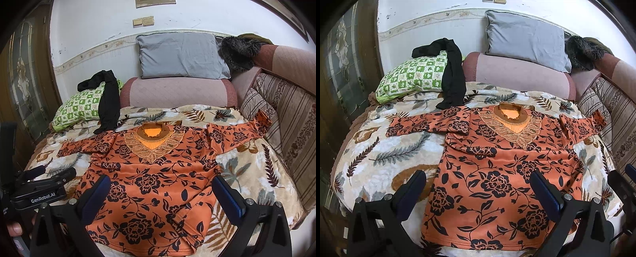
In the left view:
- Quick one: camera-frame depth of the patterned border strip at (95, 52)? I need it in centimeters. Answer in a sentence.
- Measured from the camera, the patterned border strip at (95, 52) is 76.6 cm away.
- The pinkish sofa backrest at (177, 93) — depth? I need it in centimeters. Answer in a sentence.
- The pinkish sofa backrest at (177, 93) has a depth from the camera of 69.5 cm.
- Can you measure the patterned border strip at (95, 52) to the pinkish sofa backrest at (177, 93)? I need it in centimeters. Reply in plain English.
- Straight-line distance, the patterned border strip at (95, 52) to the pinkish sofa backrest at (177, 93): 85.9 cm.
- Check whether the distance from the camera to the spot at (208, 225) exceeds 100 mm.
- Yes
